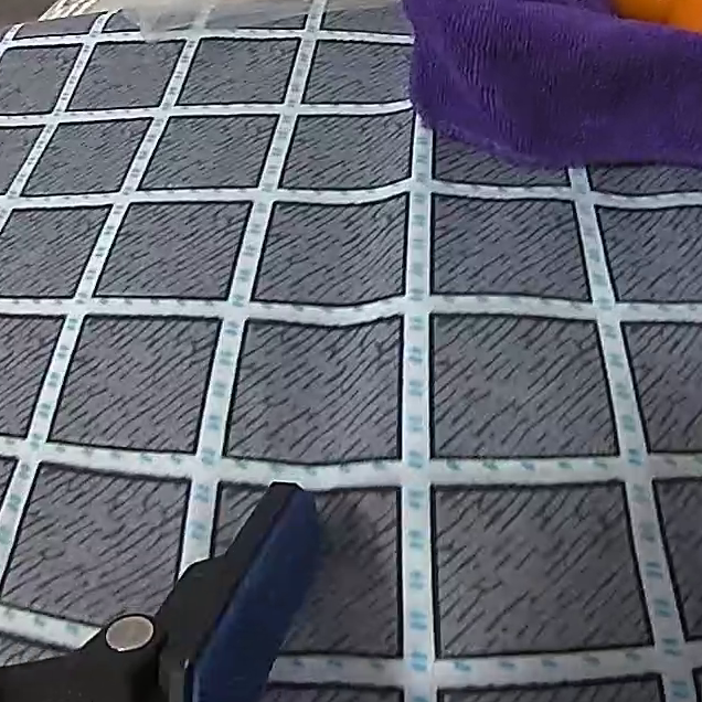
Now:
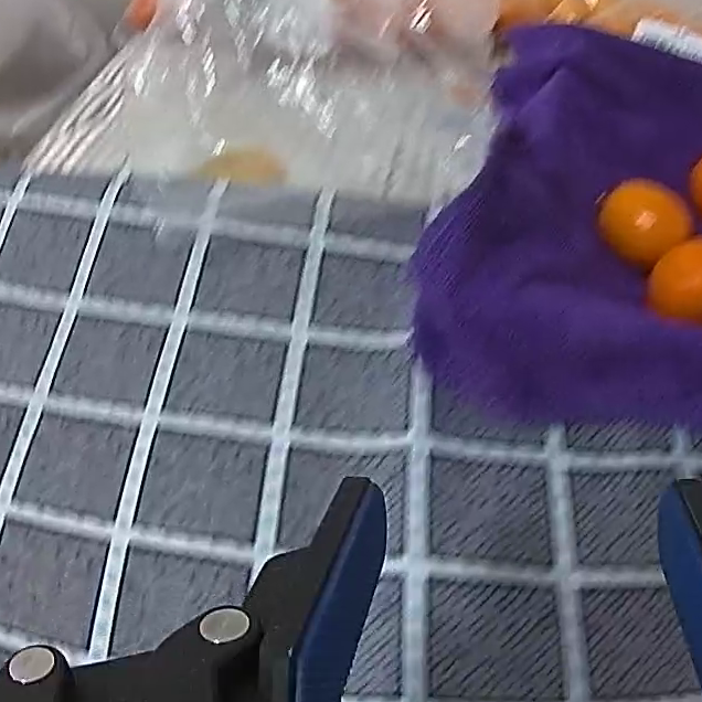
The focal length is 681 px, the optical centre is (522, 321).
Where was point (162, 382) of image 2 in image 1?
[140, 166]
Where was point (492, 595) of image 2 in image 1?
[514, 329]
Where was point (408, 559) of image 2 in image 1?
[409, 297]
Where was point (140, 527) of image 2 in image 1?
[101, 297]
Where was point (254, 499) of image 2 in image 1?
[230, 255]
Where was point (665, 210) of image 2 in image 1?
out of view
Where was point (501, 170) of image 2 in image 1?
out of view
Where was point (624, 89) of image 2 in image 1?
out of view
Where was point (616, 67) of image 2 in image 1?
out of view
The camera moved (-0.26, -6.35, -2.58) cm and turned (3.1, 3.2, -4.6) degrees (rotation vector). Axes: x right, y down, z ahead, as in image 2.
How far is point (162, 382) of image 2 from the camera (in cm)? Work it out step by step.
In image 1: (140, 166)
Lens distortion: too large to triangulate
Depth by eye ≈ 19.1 cm
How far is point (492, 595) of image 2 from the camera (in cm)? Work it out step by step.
In image 1: (514, 329)
Lens distortion: too large to triangulate
Depth by eye ≈ 17.0 cm
